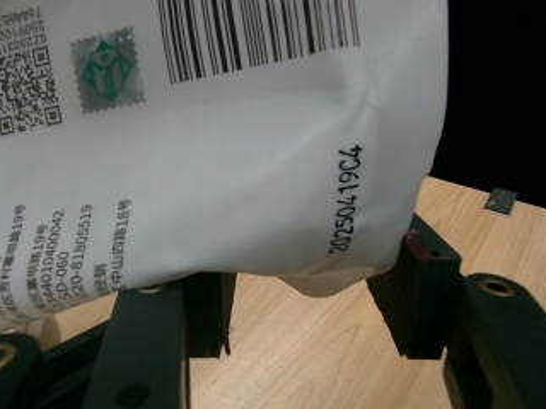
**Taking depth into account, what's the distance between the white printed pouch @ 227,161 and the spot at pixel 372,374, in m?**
Looks like 0.182 meters.

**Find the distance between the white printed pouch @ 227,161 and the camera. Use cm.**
I'd estimate 6.0 centimeters.

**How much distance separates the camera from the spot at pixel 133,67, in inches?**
About 2.4 inches.

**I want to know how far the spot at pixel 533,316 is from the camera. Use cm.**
It's roughly 6.1 centimeters from the lens.

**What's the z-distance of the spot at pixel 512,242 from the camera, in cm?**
Around 29.6 centimeters.

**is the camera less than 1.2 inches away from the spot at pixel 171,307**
No

